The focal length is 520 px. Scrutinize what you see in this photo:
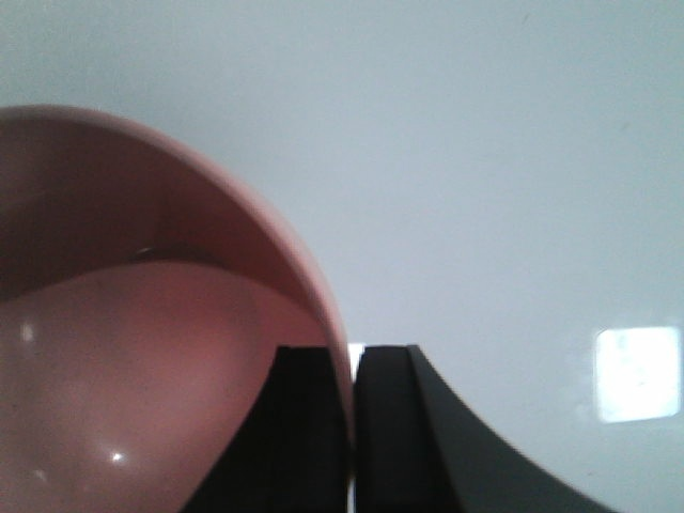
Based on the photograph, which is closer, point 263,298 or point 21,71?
point 263,298

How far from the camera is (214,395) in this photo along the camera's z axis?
0.179m

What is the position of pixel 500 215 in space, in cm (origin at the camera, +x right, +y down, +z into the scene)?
(10.5, -1.9, 34.1)

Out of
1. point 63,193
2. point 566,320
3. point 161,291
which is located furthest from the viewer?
point 566,320

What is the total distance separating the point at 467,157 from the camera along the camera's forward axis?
335 millimetres

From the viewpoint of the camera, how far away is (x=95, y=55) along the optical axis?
11.24 inches

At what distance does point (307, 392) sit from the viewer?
95 millimetres

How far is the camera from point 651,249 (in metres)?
0.367

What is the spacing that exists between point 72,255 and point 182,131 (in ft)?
0.463

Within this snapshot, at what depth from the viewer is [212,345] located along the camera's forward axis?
0.594 feet

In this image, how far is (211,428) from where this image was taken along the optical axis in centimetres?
17.6

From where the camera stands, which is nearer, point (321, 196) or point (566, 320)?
point (321, 196)

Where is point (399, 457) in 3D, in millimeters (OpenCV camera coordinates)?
(9, 33, 82)

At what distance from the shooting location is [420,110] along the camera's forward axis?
1.076 feet

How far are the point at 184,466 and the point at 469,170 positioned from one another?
0.797ft

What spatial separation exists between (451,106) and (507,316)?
14.0 centimetres

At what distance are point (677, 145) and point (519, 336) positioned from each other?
0.177 m

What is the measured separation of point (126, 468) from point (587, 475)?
1.019ft

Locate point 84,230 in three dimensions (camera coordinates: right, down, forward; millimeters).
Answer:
(-81, -4, 168)

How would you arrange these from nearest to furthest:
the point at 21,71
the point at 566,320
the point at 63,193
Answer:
the point at 63,193, the point at 21,71, the point at 566,320

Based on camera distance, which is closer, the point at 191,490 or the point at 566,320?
the point at 191,490

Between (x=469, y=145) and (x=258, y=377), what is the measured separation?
0.220m

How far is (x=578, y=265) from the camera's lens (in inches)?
13.93
